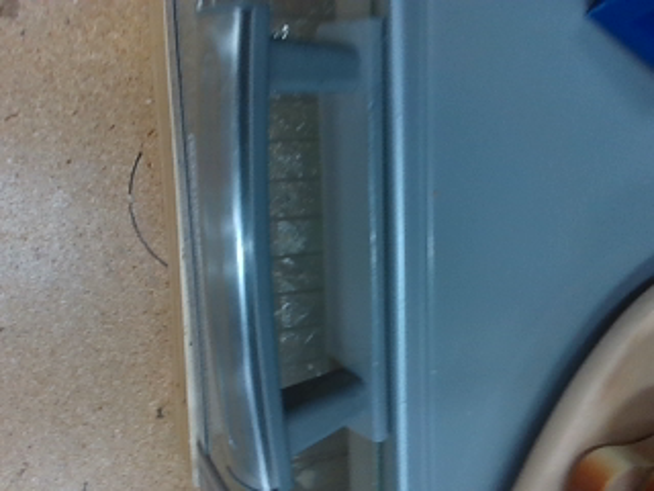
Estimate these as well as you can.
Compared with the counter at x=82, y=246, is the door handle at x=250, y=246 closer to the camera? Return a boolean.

True

